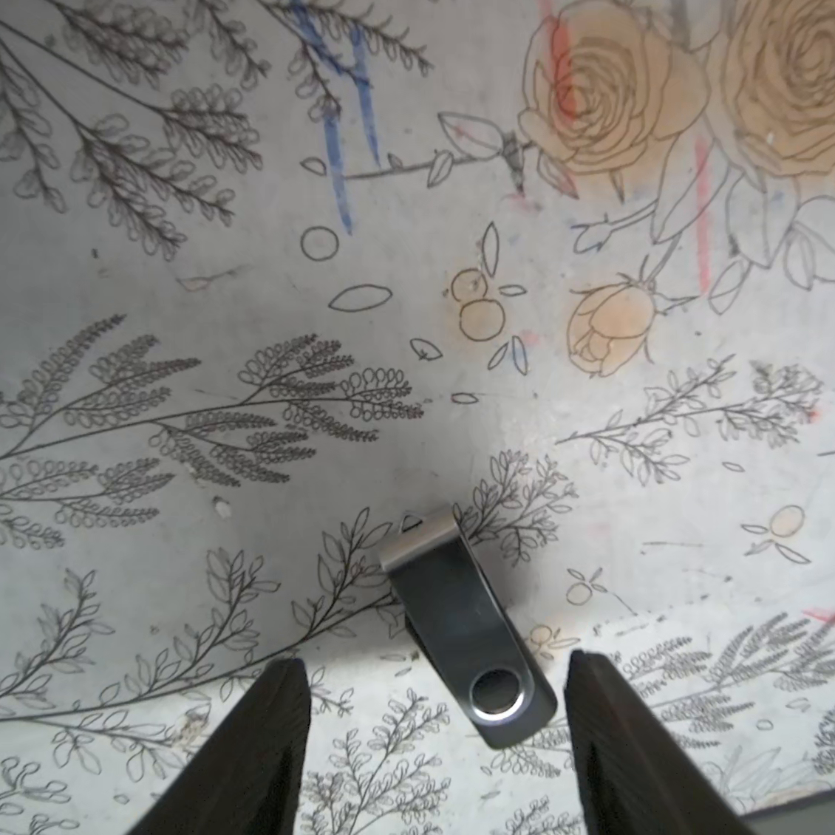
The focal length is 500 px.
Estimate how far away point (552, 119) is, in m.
0.09
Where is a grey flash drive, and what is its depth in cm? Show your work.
Pixel: (457, 624)
Endpoints: (424, 652), (501, 608)
Span in the image = sqrt((501 - 424)^2 + (652 - 608)^2) = 89 px
True span: about 1.8 cm
Depth = focal length * true span / span in the image = 500 * 1.8 / 89 = 10.1 cm
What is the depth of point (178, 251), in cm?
8.4
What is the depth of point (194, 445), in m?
0.09
